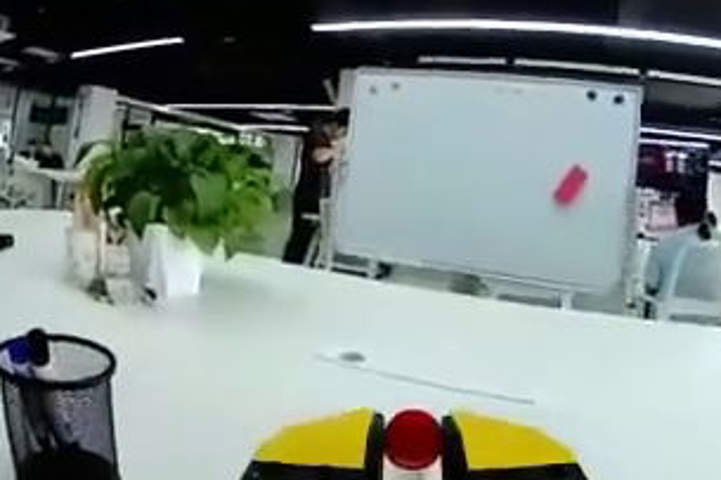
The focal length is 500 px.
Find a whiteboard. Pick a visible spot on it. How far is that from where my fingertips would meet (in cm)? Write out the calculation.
Where the fingertips would meet: at (434, 393), depth ~ 12.8 cm
Whiteboard: at (459, 157), depth ~ 148.7 cm
Forward = object depth - fingertip depth = 148.7 - 12.8 = 135.9 cm
Right of the fingertips ~ 18.7 cm
Down from the fingertips ~ -15.4 cm
Distance = sqrt(forward**2 + right**2 + down**2) = sqrt(135.9**2 + 18.7**2 + (-15.4)**2) = 138.0 cm
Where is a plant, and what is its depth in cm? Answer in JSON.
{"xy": [185, 180], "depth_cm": 76.4}
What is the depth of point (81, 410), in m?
0.236
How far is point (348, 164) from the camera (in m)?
1.617
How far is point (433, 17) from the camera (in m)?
4.301
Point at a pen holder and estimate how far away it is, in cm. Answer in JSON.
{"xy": [55, 374], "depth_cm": 22.3}
